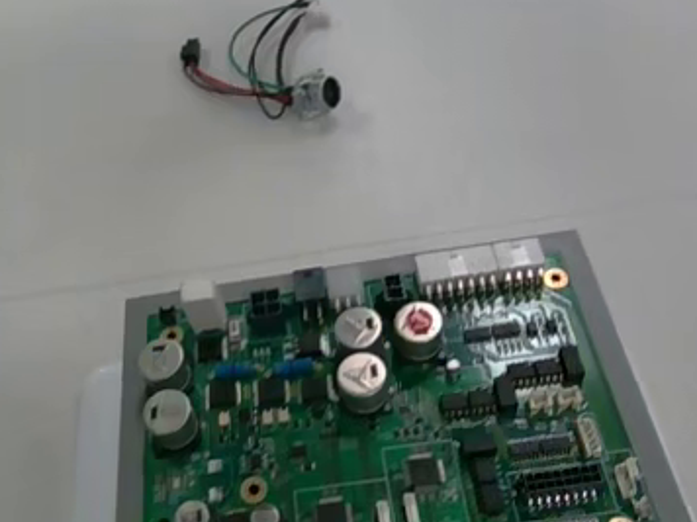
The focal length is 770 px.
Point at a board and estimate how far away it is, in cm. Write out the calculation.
Position in the image: (492, 479)
Edges: (144, 486), (627, 435)
Size in pixels = √((627 - 144)² + (486 - 435)²) = 486 px
Physical size ≈ 17.0 cm
Distance from the camera = focal length × physical size / size in pixels = 770 × 17.0 / 486 = 26.9 cm
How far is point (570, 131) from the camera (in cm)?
54.6
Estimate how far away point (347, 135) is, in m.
0.576
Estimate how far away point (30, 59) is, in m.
0.700
